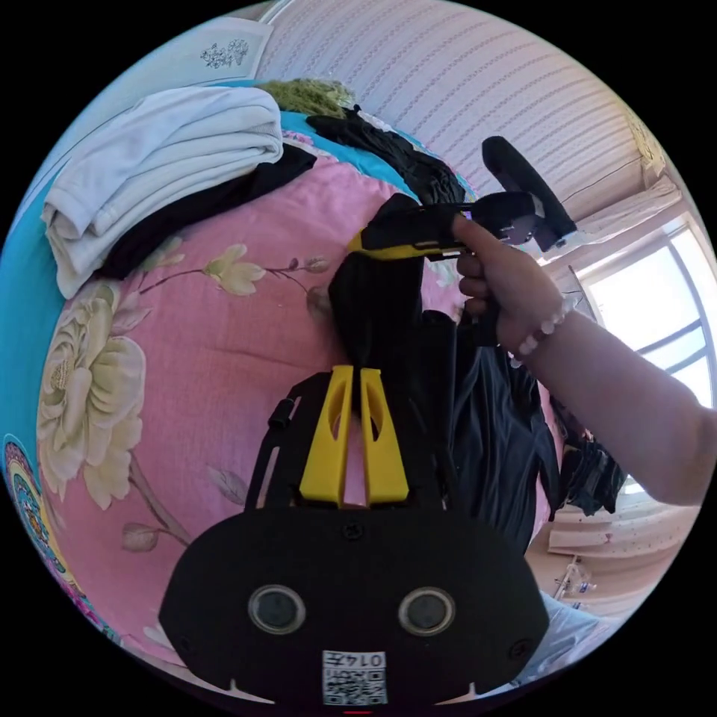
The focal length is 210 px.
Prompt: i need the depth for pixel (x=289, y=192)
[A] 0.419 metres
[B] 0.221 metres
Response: B

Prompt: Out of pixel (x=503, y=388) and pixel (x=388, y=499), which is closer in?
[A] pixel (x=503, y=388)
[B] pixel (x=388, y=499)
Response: B

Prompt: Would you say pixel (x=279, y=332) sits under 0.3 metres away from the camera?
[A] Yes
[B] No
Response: A

